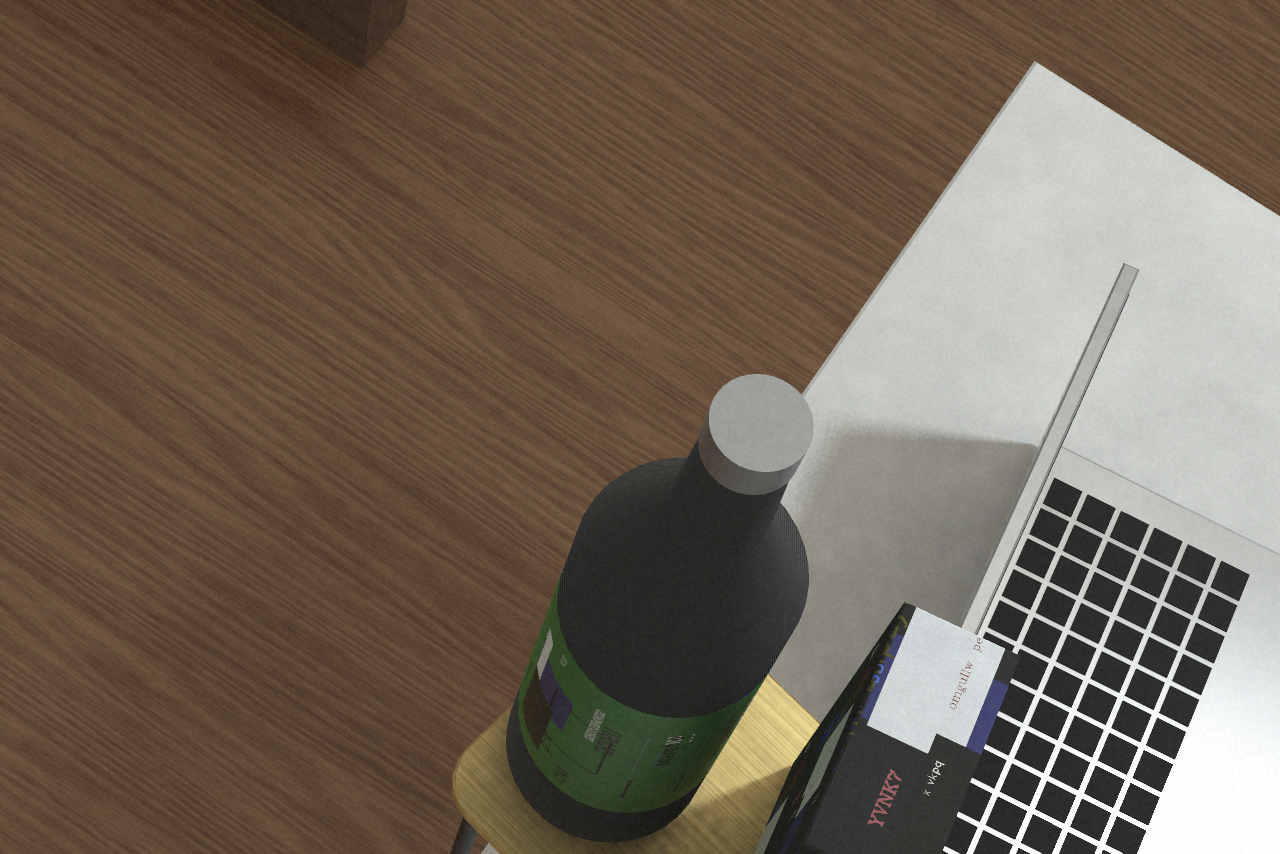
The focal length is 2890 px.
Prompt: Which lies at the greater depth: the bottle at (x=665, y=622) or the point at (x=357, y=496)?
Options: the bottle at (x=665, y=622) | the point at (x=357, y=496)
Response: the point at (x=357, y=496)

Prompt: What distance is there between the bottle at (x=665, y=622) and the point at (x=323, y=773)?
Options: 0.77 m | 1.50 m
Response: 1.50 m

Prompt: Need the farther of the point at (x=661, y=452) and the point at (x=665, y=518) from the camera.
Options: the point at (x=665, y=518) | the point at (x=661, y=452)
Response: the point at (x=661, y=452)

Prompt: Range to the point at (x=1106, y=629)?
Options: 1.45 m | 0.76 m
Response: 1.45 m

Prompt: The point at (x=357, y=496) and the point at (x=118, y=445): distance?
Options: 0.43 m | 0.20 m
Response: 0.20 m

